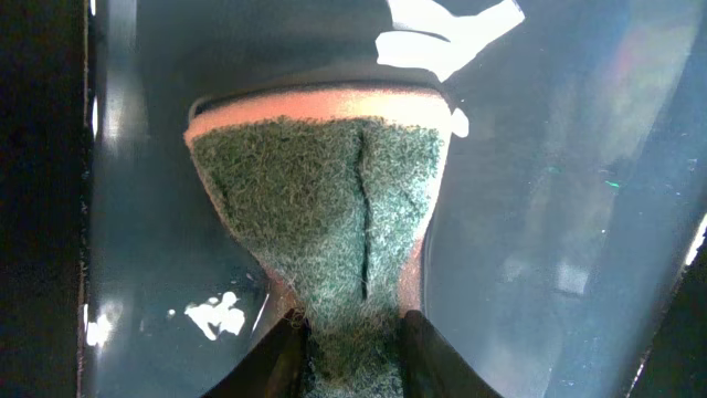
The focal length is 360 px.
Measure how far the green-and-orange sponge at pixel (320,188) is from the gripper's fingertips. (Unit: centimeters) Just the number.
4.4
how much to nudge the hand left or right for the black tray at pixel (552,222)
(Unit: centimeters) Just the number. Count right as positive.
5.8
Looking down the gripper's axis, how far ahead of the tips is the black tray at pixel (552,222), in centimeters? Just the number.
2.0
